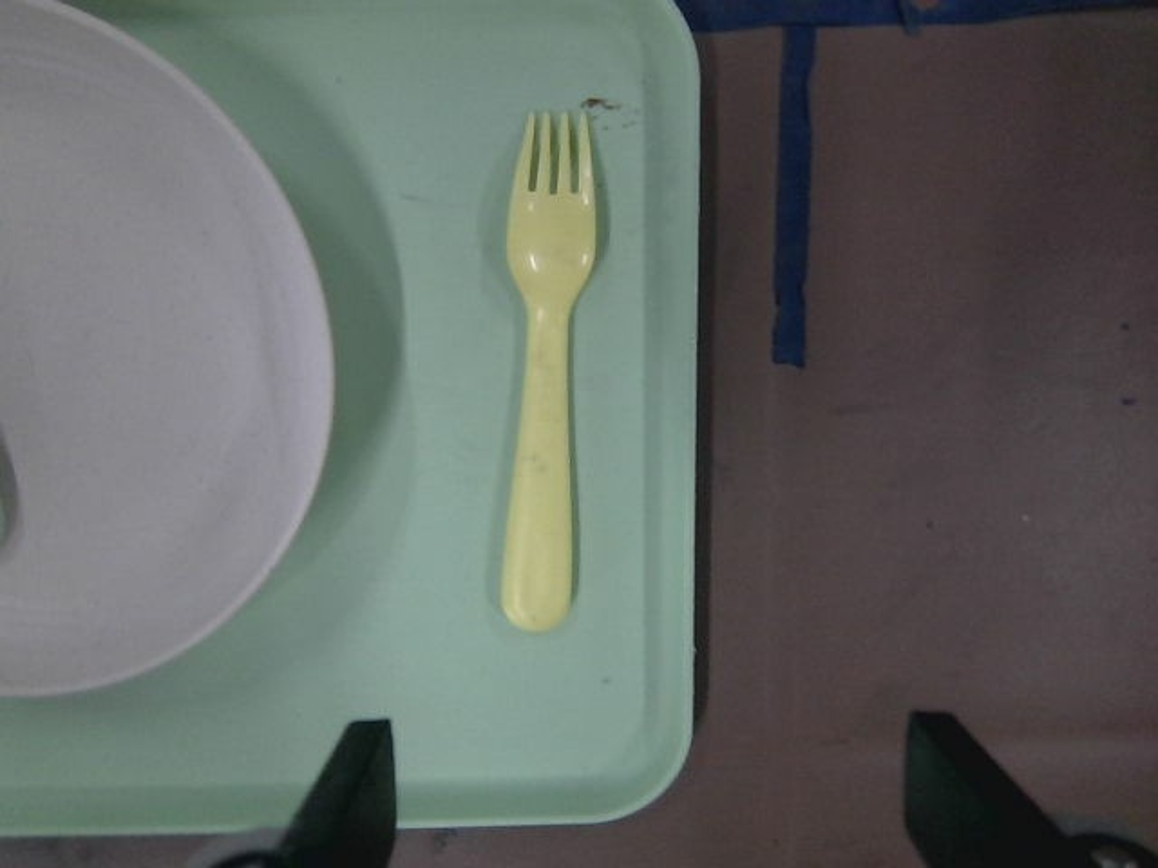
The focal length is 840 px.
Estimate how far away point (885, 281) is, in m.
0.268
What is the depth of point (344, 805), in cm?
11.6
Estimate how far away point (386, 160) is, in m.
0.260
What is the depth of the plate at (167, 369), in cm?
25.2
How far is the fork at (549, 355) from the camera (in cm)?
26.7
